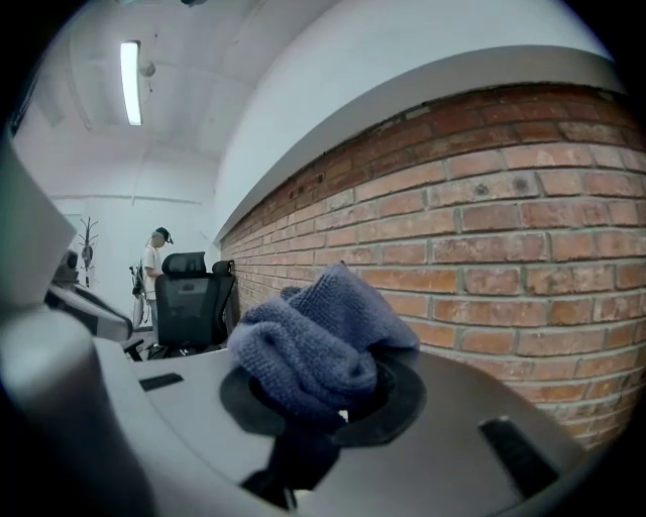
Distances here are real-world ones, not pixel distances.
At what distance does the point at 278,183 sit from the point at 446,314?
30.00 inches

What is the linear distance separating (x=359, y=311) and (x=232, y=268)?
174.8cm

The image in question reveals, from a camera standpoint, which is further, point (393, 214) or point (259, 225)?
point (259, 225)

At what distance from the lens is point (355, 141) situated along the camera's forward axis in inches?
16.27

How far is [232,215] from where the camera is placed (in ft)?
3.377

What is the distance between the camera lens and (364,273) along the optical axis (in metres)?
0.398

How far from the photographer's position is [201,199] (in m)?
2.186

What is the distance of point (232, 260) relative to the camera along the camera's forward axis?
1.464 m

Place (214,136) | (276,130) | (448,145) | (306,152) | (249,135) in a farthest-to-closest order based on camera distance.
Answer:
(214,136), (249,135), (276,130), (306,152), (448,145)

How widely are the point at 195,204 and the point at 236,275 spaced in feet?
6.388

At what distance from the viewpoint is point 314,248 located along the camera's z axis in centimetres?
54.9

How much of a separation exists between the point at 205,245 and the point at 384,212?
294.9 cm

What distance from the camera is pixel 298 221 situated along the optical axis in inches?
24.60

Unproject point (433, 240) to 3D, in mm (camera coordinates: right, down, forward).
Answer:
(223, -36, 278)

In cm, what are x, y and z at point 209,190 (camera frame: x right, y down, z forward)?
(-215.0, -125.3, 227.0)

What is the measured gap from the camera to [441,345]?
0.252 meters

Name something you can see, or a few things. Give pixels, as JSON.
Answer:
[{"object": "cloth", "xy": [317, 343]}]

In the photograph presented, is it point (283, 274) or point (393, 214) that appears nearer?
point (393, 214)
